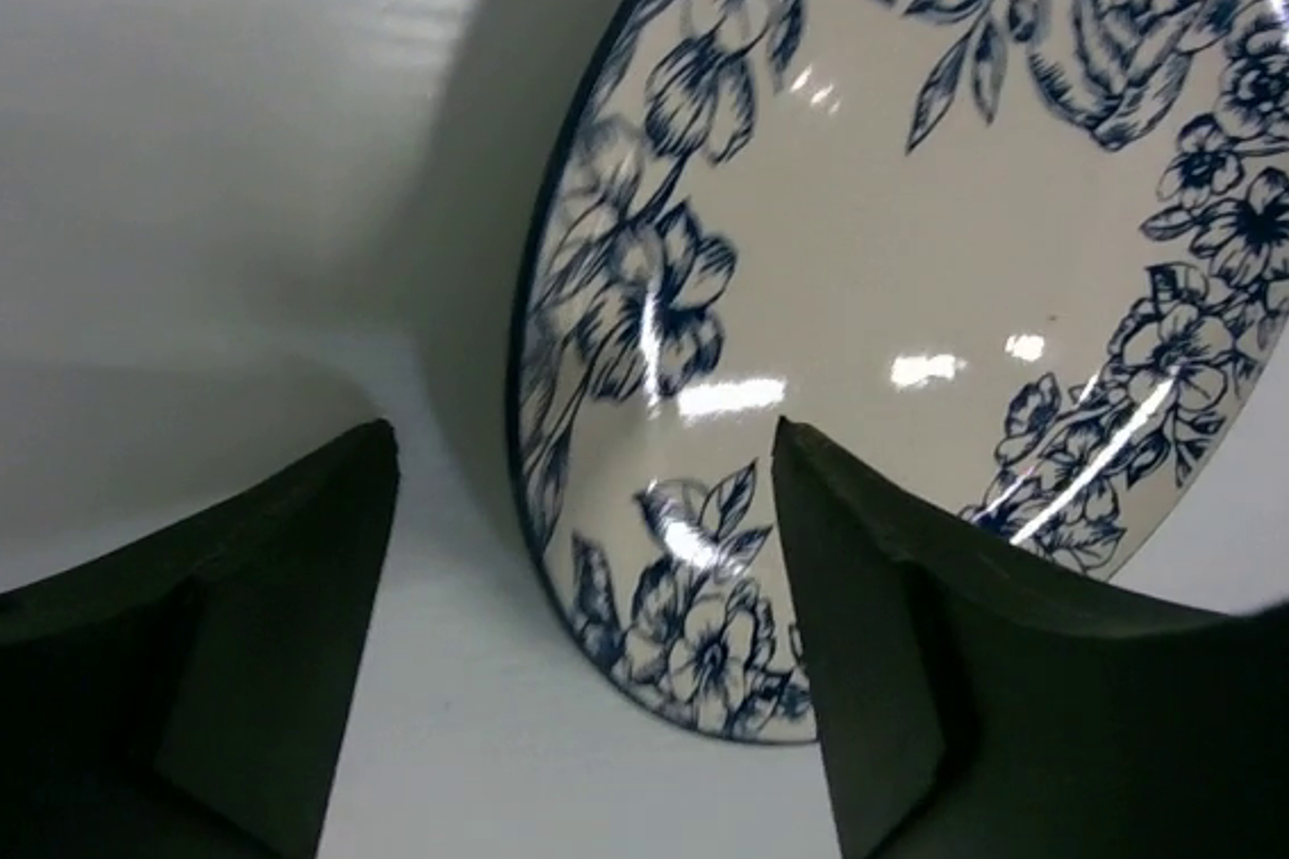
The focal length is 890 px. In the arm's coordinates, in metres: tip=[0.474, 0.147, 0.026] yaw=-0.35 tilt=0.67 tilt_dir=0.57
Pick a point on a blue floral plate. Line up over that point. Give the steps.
Blue floral plate: at (944, 153)
Where the gripper would land: (577, 441)
Error right in the image ~ 0.079 m
Error up in the image ~ 0.041 m
Image right, in the arm's axes = (cos(yaw), sin(yaw)) = (cos(-0.35), sin(-0.35)) = (0.939, -0.343)
Image up, in the arm's axes = (-sin(yaw), cos(yaw)) = (0.343, 0.939)
Move = error right * image right + error up * image up = 0.079 * (0.939, -0.343) + 0.041 * (0.343, 0.939) = (0.088, 0.011) m
Goal = tip + move = (0.474, 0.147) + (0.088, 0.011) = (0.562, 0.158) m
Distance to move = sqrt(0.088**2 + 0.011**2) = 0.089 m
Lined up before moving (within 0.02 m)? 0.089 >= 0.02, so no
